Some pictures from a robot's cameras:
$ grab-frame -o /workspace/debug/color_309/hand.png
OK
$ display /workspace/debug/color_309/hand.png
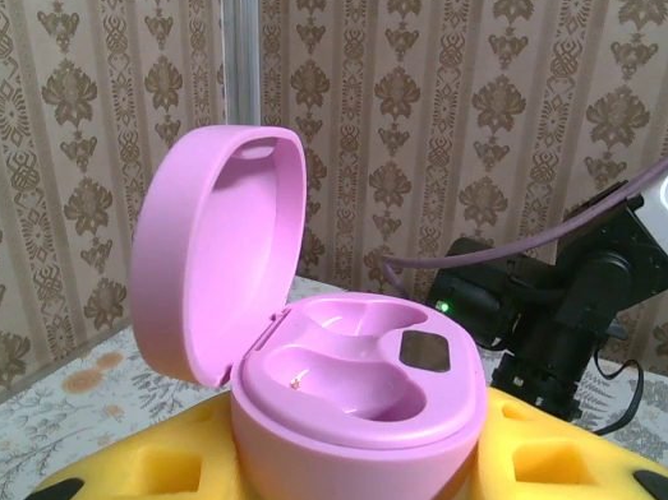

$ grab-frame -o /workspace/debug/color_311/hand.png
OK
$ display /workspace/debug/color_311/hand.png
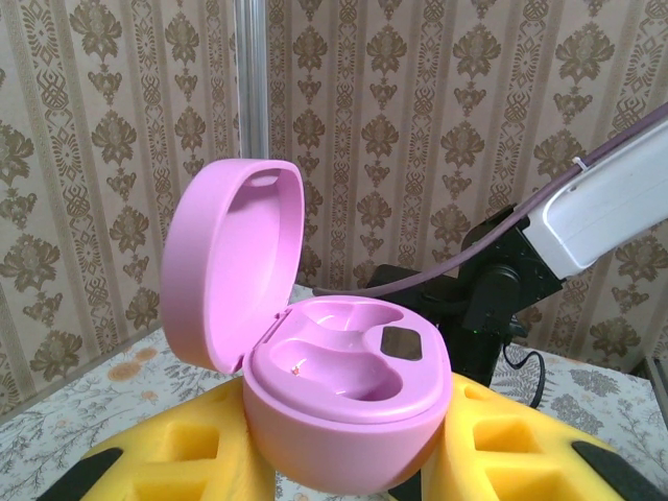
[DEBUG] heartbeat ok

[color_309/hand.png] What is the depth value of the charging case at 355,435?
2.7 inches

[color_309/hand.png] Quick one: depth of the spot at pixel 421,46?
25.8 inches

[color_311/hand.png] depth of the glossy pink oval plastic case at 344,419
2.7 inches

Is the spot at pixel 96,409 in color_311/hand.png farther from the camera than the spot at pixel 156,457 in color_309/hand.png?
Yep

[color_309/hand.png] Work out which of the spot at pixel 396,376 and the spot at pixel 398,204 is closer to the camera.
The spot at pixel 396,376

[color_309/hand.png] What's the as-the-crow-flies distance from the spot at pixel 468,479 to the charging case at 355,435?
0.8 inches

